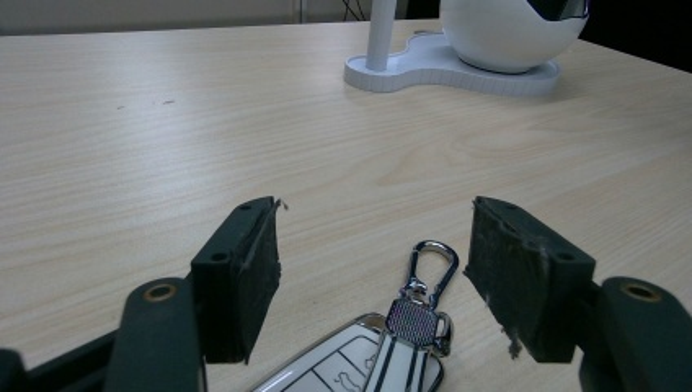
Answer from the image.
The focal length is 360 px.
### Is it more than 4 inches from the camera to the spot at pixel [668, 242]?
Yes.

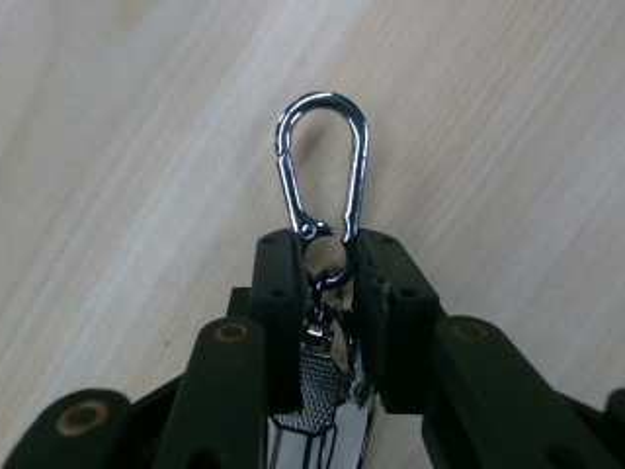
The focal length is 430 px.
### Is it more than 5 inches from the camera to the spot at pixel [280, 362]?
No.

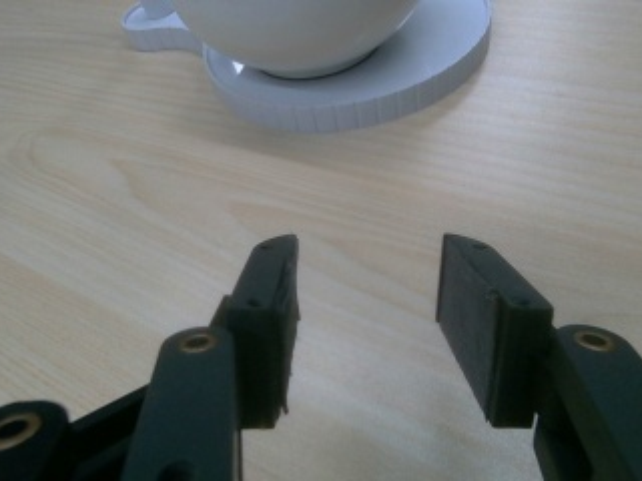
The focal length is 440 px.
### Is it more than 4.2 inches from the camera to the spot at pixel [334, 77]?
Yes.

